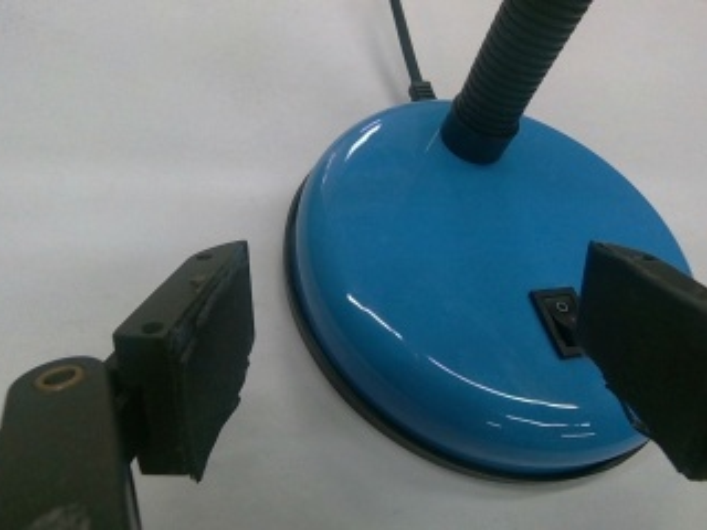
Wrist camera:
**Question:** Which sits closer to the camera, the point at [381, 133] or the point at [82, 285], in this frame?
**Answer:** The point at [82, 285].

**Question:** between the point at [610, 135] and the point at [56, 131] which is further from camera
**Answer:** The point at [610, 135].

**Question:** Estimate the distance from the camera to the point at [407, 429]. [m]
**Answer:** 0.12 m.

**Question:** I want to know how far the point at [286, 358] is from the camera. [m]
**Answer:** 0.14 m.

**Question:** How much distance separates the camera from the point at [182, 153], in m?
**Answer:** 0.17 m.

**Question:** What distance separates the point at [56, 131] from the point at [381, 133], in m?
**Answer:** 0.11 m.

